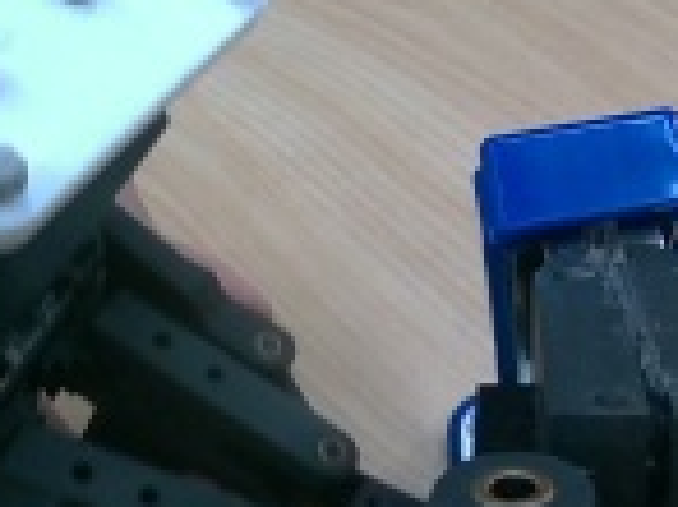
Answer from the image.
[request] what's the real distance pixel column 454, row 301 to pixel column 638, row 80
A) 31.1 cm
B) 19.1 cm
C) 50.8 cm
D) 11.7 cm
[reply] D)
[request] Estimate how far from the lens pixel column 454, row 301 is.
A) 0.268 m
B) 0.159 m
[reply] A)
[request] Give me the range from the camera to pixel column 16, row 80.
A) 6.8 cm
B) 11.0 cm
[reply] B)
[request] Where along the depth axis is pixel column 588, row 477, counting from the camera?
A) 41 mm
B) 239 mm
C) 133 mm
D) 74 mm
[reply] D)
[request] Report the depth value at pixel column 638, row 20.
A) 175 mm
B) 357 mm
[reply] B)
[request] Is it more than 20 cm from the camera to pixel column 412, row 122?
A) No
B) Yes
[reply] B)
